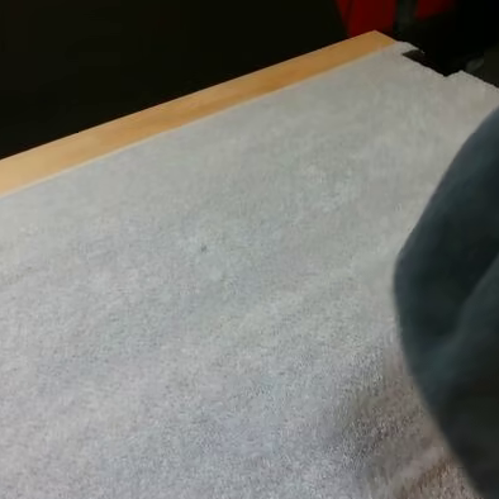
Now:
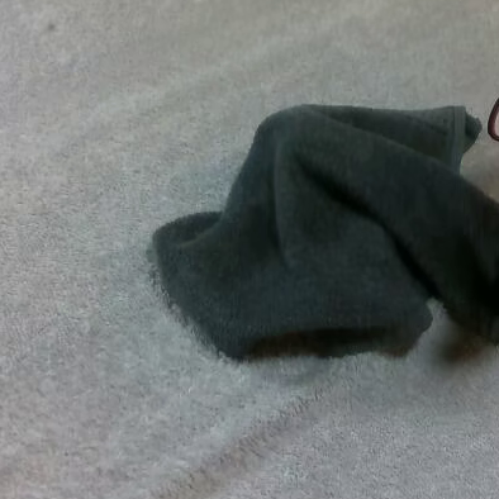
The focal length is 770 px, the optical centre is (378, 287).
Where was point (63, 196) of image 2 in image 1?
[219, 403]
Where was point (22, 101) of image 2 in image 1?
[181, 318]
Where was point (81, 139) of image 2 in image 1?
[232, 348]
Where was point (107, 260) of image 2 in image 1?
[258, 461]
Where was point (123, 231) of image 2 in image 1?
[271, 431]
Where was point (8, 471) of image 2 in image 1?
out of view
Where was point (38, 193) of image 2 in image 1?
[197, 401]
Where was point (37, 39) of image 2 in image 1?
[192, 261]
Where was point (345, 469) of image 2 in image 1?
out of view
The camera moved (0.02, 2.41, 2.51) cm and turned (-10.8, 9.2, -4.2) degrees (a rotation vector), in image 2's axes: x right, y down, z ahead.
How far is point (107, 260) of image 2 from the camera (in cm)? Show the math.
In image 1: (258, 461)
Lens distortion: small
With the camera's turn undone = (258, 461) rotated by (10.8, -9.2, 4.2) degrees = (124, 303)
Shift in y = 303 − 260 = 43 px
Pixels from centre = 303 − 287 = 16 px
Depth = (focal length × move down − pixels from centre × move ahead) ÷ shift = (770 × 2.41 − 16 × 2.51) ÷ 43 = (1855.7 − 40.16) ÷ 43 = 1815.54 ÷ 43 = 42.2 cm
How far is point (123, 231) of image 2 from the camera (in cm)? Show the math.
In image 1: (271, 431)
Lens distortion: small
With the camera's turn undone = (271, 431) rotated by (10.8, -9.2, 4.2) degrees = (138, 274)
Shift in y = 274 − 231 = 43 px
Pixels from centre = 274 − 287 = -13 px
Depth = (focal length × move down − pixels from centre × move ahead) ÷ shift = (770 × 2.41 − (-13) × 2.51) ÷ 43 = (1855.7 − (-32.63)) ÷ 43 = 1888.33 ÷ 43 = 43.9 cm
